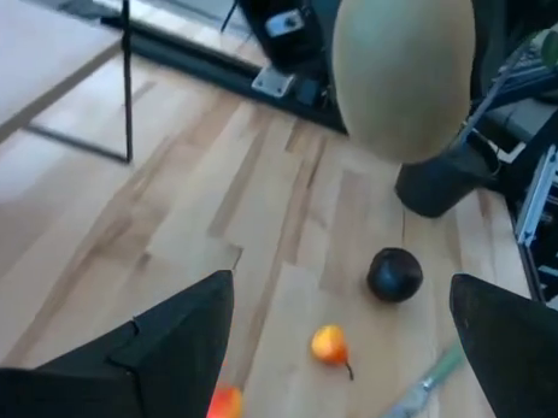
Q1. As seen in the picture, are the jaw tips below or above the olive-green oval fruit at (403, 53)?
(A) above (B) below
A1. B

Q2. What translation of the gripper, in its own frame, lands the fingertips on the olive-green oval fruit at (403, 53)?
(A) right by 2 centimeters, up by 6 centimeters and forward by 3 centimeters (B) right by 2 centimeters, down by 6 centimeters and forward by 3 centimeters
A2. A

